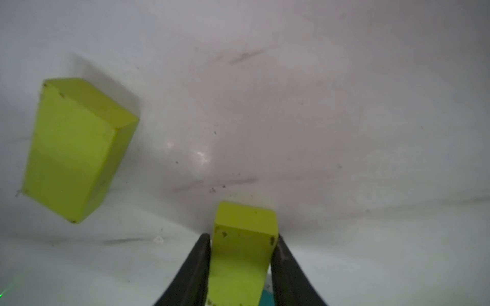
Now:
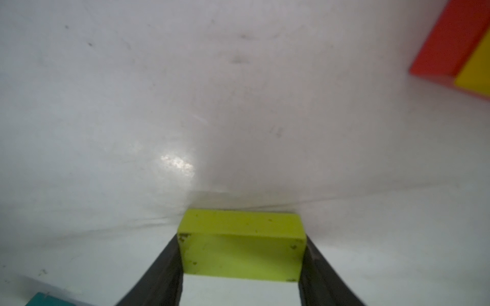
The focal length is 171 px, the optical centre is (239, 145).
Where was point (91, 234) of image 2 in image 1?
[391, 211]
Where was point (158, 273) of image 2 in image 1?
on the gripper
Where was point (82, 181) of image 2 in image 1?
[439, 136]
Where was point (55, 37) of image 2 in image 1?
out of view
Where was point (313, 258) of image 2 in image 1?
on the gripper
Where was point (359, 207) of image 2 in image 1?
out of view
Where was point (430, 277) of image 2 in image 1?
out of view
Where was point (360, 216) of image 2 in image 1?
out of view
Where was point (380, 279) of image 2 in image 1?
out of view
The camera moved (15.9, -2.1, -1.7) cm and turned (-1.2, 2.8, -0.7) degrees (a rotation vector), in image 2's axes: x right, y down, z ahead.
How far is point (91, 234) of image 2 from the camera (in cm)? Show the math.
Same point in image 1: (391, 211)
Lens distortion: small, but non-square pixels can throw off triangulation
Depth: about 10.4 cm
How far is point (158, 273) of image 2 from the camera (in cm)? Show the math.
Same point in image 1: it moves with the camera, so can't triangulate
Depth: about 6.6 cm
